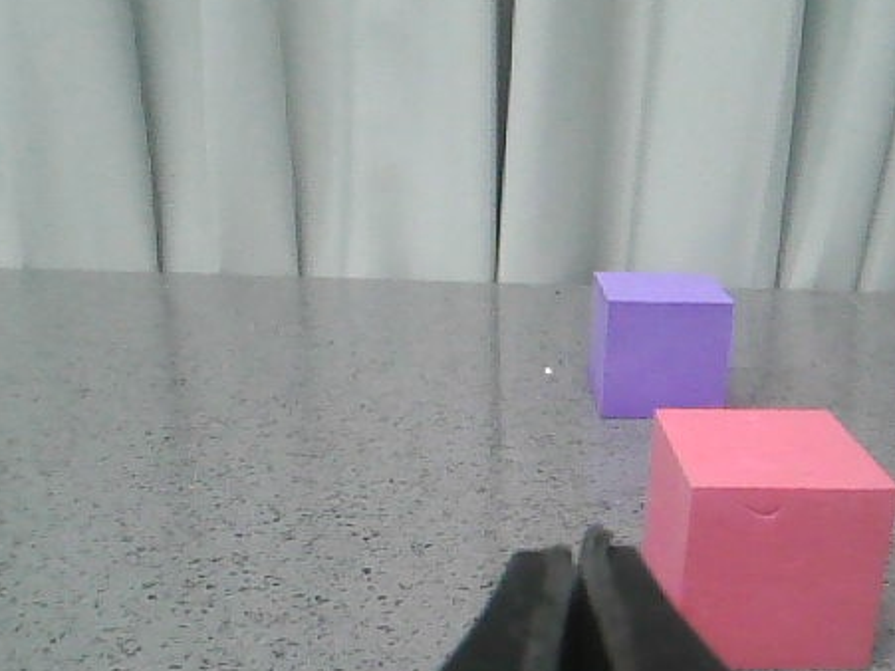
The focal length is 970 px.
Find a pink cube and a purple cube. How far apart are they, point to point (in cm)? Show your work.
Pink cube: pixel (772, 509), depth ≈ 27.1 cm
Purple cube: pixel (661, 322), depth ≈ 45.7 cm
Difference in the image plane ≈ 6.6 cm
Depth difference = 45.7 - 27.1 = 18.6 cm
Straight-line distance = √(difference in the image plane² + depth difference²) = √(6.6² + 18.6²) = 19.7 cm
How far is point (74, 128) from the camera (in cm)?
66.5
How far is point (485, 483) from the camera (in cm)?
40.2
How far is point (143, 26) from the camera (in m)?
0.66
